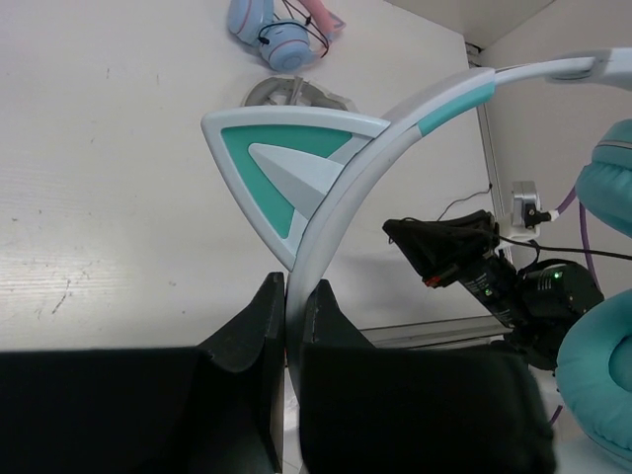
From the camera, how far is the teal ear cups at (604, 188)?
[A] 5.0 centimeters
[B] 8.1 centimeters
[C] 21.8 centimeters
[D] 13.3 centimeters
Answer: [D]
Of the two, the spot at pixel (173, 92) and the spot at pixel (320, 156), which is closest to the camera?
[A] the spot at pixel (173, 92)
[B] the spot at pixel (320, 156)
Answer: [B]
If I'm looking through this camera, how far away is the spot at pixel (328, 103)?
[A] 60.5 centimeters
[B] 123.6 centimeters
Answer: [A]
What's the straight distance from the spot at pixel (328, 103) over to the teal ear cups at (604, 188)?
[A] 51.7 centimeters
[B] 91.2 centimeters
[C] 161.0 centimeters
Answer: [A]
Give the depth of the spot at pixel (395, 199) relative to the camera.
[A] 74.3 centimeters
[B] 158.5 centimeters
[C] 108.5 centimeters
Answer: [A]
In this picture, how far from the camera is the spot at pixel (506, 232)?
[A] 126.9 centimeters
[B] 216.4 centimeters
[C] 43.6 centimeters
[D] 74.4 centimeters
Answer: [C]
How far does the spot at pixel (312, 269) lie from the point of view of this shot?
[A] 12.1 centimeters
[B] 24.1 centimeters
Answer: [A]
